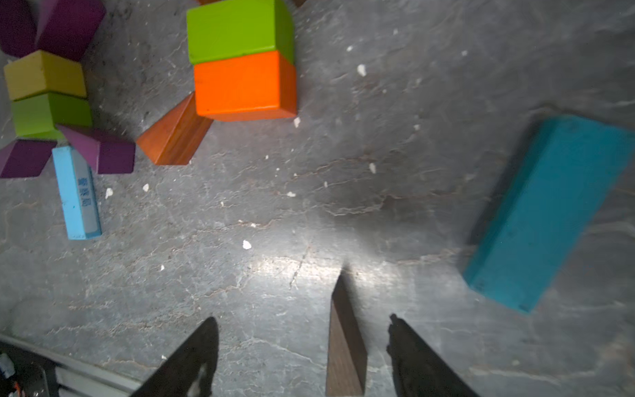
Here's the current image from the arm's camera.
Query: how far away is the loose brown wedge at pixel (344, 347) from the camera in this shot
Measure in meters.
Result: About 0.138 m.
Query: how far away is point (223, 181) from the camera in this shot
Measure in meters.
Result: About 0.182 m.
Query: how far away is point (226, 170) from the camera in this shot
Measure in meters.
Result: About 0.179 m.
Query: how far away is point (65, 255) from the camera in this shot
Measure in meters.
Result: About 0.252 m.
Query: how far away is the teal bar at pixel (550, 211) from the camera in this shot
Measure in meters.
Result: About 0.115 m.
